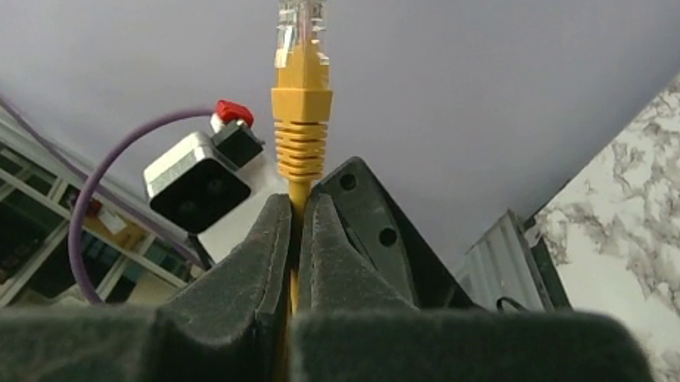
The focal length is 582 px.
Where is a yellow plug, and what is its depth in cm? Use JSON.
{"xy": [303, 59], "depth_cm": 12.9}
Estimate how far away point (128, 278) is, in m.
2.676
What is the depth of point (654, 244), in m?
0.539
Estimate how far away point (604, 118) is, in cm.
73.2
